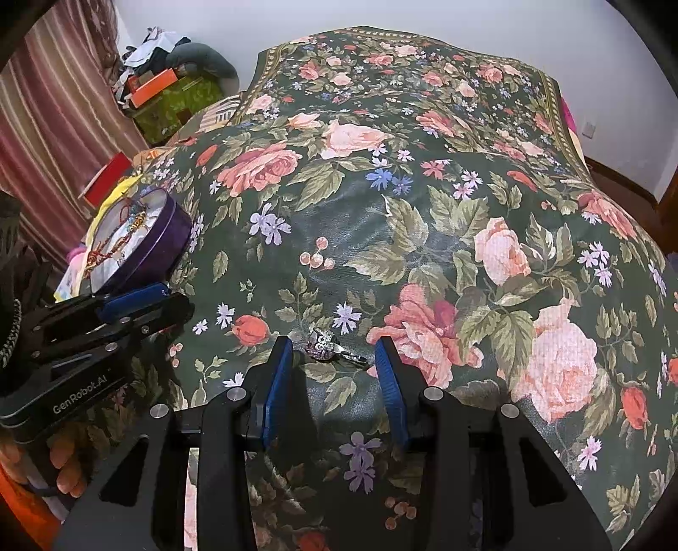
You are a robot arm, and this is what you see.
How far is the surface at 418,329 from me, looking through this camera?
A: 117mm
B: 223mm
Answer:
A
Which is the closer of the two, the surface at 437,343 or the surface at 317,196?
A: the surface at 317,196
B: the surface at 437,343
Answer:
B
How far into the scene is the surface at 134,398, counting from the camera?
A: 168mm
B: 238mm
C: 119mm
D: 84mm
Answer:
C
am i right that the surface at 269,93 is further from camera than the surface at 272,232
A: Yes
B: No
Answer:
A
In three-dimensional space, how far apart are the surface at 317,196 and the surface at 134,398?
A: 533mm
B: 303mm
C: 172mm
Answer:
C
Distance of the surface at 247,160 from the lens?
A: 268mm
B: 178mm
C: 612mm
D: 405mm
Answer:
B
